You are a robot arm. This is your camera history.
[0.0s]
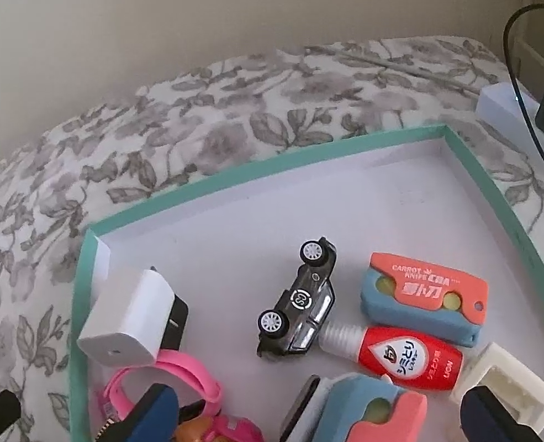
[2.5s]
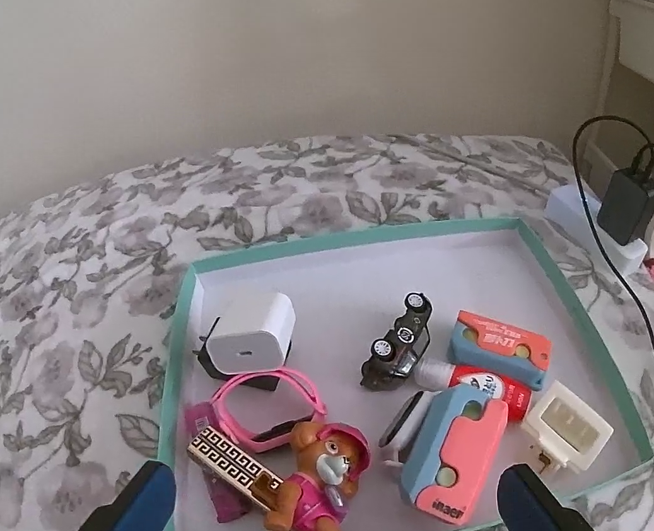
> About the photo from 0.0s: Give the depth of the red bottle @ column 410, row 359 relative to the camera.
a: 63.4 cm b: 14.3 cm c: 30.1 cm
b: 14.3 cm
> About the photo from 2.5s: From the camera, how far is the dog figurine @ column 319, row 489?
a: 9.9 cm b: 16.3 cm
b: 16.3 cm
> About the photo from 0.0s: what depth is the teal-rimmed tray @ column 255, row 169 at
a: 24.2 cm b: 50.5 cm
a: 24.2 cm
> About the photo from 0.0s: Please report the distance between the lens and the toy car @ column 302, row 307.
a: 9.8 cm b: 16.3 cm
b: 16.3 cm
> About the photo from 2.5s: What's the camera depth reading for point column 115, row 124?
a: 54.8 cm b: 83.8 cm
a: 54.8 cm
